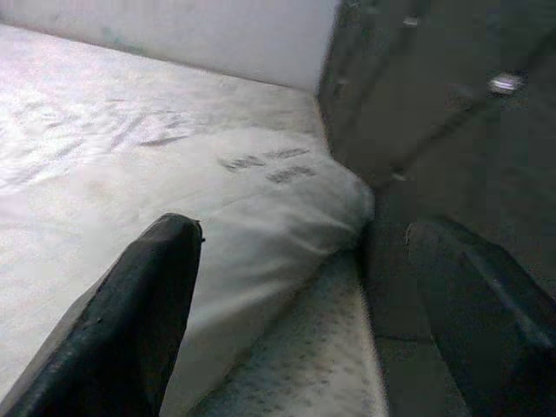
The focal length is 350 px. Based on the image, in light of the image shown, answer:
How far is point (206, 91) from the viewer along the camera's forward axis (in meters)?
1.138

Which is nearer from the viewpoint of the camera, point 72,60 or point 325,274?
point 325,274

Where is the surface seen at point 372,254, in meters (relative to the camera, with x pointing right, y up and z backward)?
(0.135, -0.072, -0.512)

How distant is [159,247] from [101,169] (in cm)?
35.8

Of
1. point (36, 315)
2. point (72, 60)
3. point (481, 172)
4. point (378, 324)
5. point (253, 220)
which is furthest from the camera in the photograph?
point (72, 60)

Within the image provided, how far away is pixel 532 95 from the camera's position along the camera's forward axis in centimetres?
27.4

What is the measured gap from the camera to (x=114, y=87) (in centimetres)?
101.9

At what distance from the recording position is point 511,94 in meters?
0.297

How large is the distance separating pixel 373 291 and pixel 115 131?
65.4 cm

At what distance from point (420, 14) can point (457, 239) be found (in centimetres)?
54.7

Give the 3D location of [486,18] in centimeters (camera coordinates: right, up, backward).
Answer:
(20.8, 18.6, -35.5)

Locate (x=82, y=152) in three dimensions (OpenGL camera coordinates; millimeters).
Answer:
(-389, 104, -706)

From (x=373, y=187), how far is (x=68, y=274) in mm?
433

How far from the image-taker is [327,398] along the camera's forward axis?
378 mm

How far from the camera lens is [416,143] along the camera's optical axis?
0.449 metres

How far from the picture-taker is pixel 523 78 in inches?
11.31

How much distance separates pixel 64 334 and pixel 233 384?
353mm

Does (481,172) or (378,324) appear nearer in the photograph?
(481,172)

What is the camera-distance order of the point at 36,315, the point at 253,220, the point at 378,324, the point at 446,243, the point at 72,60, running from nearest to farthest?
the point at 446,243 < the point at 36,315 < the point at 253,220 < the point at 378,324 < the point at 72,60

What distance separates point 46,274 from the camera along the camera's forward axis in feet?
0.891

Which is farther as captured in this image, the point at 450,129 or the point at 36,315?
the point at 450,129

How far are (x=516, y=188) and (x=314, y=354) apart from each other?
276mm

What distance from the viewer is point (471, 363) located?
0.244 ft
